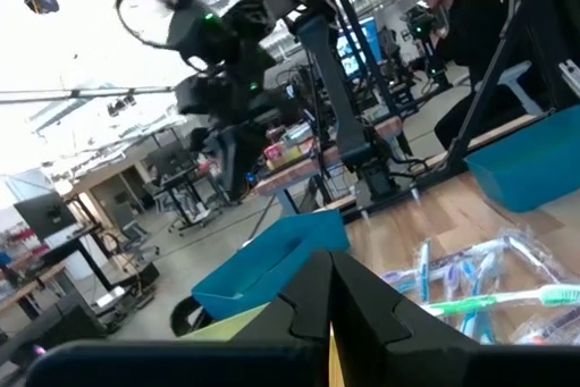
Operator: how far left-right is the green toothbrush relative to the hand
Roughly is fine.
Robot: right: 21cm
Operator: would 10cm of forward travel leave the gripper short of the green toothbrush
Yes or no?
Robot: yes
